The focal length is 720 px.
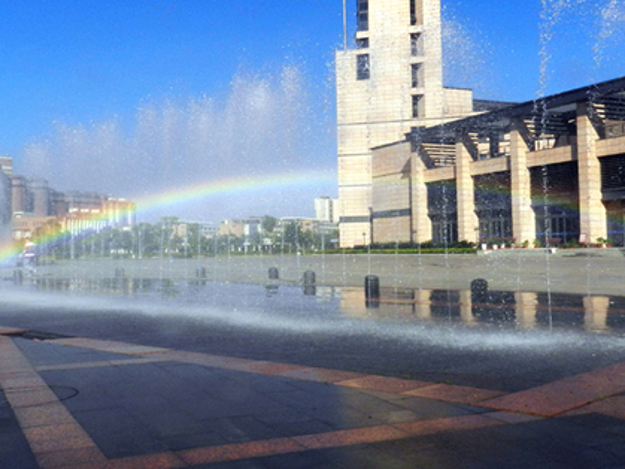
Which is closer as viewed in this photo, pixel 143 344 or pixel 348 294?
pixel 143 344

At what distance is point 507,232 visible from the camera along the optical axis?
5613 centimetres

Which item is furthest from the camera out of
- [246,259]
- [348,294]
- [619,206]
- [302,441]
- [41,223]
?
[41,223]

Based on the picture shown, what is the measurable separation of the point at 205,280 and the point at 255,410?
2459 cm

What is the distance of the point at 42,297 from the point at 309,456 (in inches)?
822

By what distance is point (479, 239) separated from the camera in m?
58.6

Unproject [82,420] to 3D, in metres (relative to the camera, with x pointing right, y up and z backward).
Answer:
(-2.22, -1.79, -7.08)

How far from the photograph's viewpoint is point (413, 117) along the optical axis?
3090 inches

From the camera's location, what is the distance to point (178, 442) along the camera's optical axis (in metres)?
6.23

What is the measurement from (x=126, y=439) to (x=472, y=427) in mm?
3072

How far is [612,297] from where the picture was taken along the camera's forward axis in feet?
63.9

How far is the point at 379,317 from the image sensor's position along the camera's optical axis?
16163 millimetres

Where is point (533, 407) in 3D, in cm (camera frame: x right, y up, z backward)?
(222, -173, -725)

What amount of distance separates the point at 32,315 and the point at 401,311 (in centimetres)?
929

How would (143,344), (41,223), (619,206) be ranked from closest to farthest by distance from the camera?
(143,344) → (619,206) → (41,223)

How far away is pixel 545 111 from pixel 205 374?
4543 cm

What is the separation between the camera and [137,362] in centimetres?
1054

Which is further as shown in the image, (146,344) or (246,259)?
(246,259)

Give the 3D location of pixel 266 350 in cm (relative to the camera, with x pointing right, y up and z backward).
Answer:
(-73, -184, -1157)

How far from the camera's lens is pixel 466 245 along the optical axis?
55.6m

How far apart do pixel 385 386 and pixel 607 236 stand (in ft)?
148

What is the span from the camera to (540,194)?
175 feet
